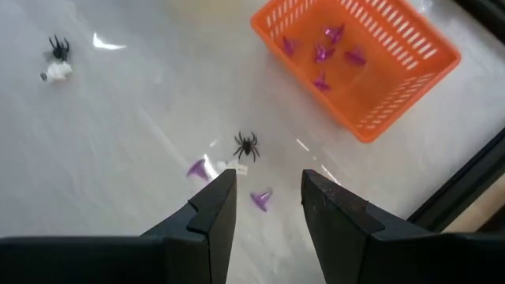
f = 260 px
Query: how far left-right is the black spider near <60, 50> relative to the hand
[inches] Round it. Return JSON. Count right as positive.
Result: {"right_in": -9}
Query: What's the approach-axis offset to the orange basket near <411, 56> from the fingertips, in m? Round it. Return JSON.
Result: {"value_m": 0.17}
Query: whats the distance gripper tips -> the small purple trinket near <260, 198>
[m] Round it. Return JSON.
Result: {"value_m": 0.17}
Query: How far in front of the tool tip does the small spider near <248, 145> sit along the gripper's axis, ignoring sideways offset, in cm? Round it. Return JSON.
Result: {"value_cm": 17}
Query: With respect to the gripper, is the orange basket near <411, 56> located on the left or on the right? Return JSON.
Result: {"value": "right"}
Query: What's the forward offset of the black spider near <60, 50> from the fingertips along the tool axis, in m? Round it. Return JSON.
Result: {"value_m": 0.22}
